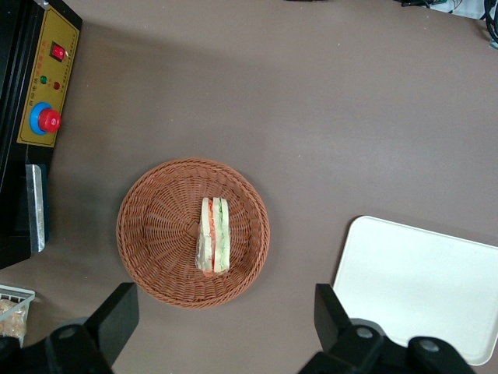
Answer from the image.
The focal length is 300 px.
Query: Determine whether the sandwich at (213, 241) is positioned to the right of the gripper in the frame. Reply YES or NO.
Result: NO
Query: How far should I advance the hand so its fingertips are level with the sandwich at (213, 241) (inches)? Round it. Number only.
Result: 14
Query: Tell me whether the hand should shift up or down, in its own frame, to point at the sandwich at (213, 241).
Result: down
